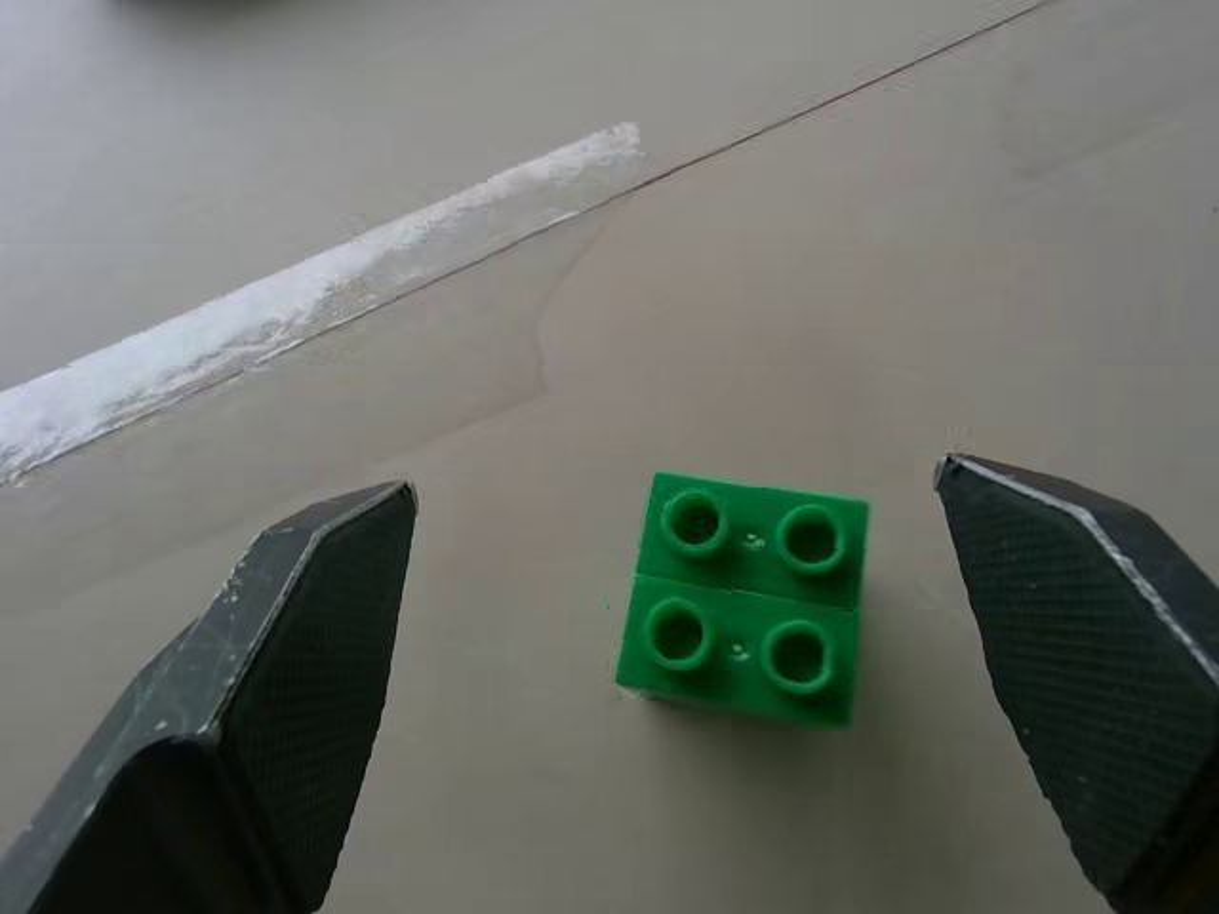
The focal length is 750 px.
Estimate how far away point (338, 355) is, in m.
0.160
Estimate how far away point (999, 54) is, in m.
0.168
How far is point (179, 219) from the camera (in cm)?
18.1
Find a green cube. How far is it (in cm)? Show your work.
Pixel: (743, 617)
Edge pixels: (636, 580), (858, 617)
Span in pixels = sqrt((858 - 636)^2 + (617 - 580)^2) = 225 px
True span ≈ 3.0 cm
Distance from the camera = focal length * true span / span in pixels = 750 * 3.0 / 225 = 10.0 cm
